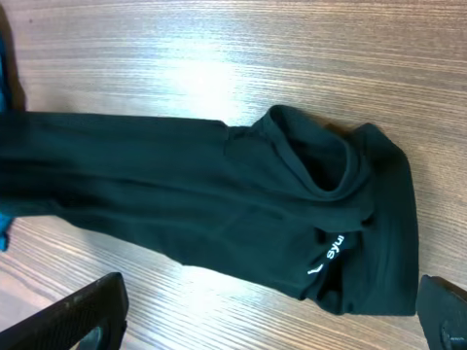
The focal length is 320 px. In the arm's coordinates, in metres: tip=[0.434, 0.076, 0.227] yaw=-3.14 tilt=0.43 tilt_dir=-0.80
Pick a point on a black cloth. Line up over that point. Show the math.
Black cloth: pixel (272, 202)
Going straight down, the gripper lands at: (348, 188)
Error right in the image ≈ -0.079 m
Error up in the image ≈ -0.023 m
Image right, in the arm's axes = (cos(yaw), sin(yaw)) = (cos(-3.14), sin(-3.14)) = (-1.000, -0.002)
Image up, in the arm's axes = (-sin(yaw), cos(yaw)) = (0.002, -1.000)
Move = error right × image right + error up × image up = -0.079 × (-1.000, -0.002) + (-0.023) × (0.002, -1.000) = (0.079, 0.023) m
Goal = tip + move = (0.434, 0.076) + (0.079, 0.023) = (0.513, 0.099) m
Length of the move = √(0.079² + 0.023²) = 0.082 m
Lined up to begin with (within 0.02 m)? 0.082 ≥ 0.02, so no
